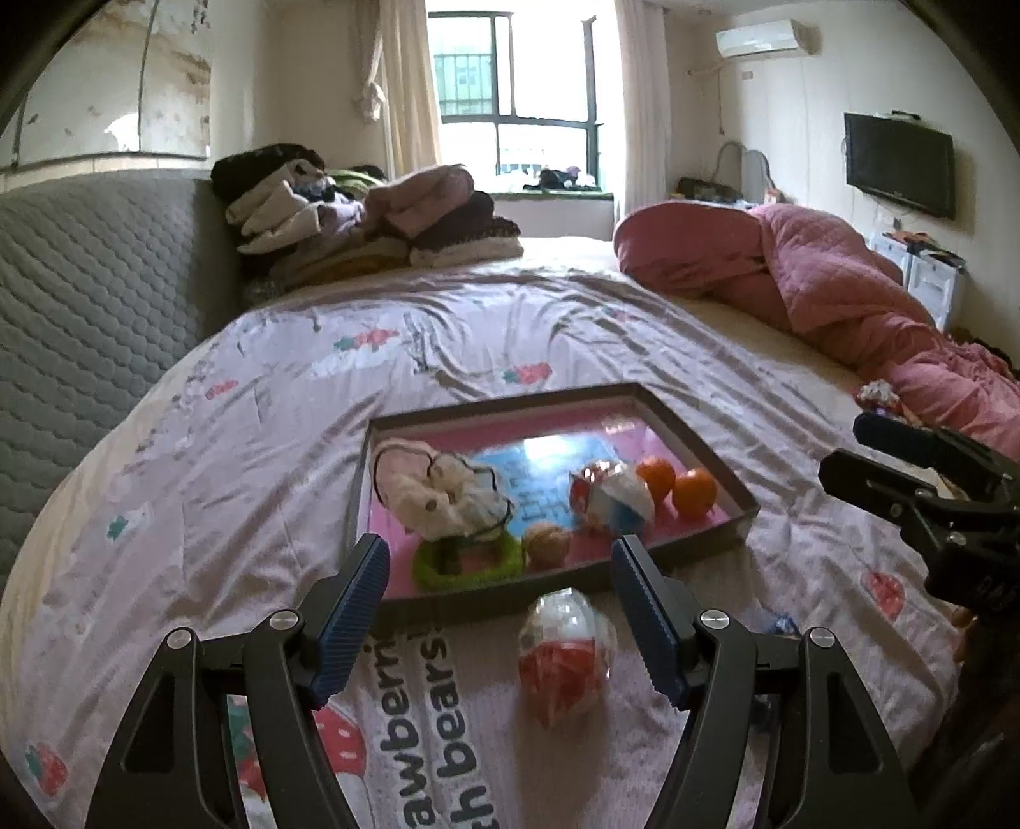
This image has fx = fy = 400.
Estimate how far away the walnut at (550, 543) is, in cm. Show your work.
Real size ≈ 3.2 cm
Edges: (523, 549), (570, 540)
Apparent size = √((570 − 523)² + (549 − 540)²) = 48 px
Distance = focal length × real size / apparent size = 400 × 3.2 / 48 = 26.7 cm
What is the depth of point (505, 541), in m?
0.26
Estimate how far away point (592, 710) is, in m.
0.18
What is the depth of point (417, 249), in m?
1.15
